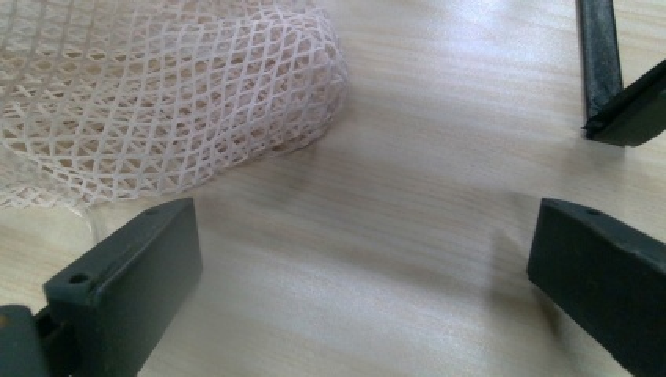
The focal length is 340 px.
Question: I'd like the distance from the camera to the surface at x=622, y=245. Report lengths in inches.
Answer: The surface at x=622, y=245 sits about 2.4 in away.

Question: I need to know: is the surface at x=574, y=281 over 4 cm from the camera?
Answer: Yes

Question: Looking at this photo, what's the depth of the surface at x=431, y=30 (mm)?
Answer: 146 mm, roughly.

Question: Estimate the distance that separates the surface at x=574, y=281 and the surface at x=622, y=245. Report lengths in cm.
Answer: ~1.4 cm

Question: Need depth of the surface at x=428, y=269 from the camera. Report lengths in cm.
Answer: Depth: 10.1 cm.

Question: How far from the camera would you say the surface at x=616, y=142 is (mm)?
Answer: 115 mm or so.

